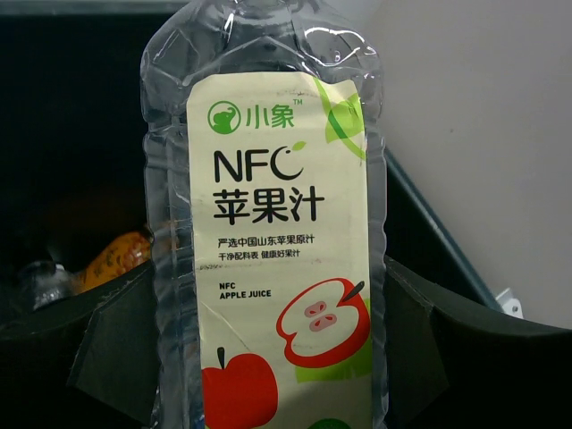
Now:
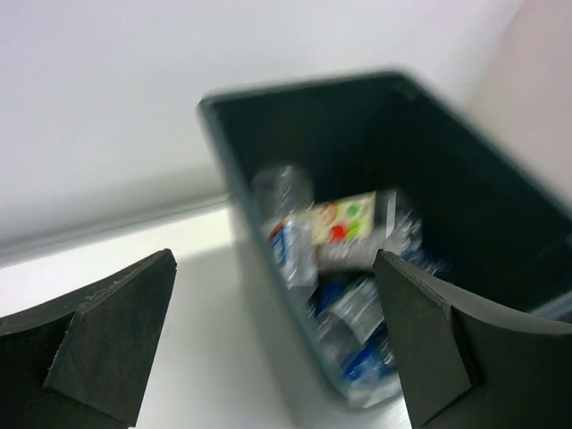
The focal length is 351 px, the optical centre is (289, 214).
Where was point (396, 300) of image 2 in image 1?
on the gripper
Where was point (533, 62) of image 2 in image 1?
[426, 12]
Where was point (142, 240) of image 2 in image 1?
out of view
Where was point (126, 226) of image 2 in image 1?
out of view
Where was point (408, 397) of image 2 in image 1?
on the gripper
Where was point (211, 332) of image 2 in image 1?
out of view
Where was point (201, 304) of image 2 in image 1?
out of view
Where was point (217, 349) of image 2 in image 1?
out of view
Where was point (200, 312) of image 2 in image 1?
out of view
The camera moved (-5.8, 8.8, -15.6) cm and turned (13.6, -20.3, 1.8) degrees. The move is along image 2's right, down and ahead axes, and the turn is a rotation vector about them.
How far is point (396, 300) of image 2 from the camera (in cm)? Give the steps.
In image 1: it moves with the camera, so can't triangulate
Depth ≈ 12.5 cm
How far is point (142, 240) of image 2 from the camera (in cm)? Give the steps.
In image 1: out of view, so can't triangulate
Depth ≈ 65.0 cm
